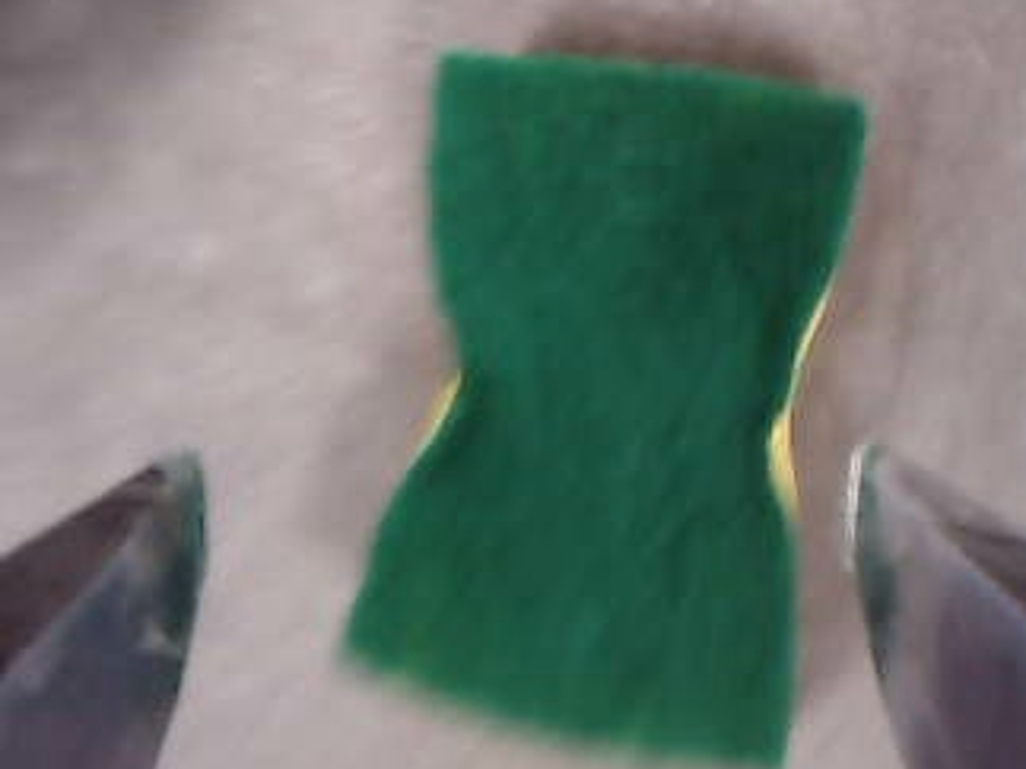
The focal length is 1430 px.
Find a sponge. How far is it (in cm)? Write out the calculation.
Location: (582, 573)
Opposite edges: (560, 735), (655, 68)
Apparent size = √((655 − 560)² + (735 − 68)²) = 674 px
True size ≈ 10.1 cm
Distance = focal length × true size / apparent size = 1430 × 10.1 / 674 = 21.4 cm
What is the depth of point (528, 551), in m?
0.212
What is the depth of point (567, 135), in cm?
21.5
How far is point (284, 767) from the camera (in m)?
0.246
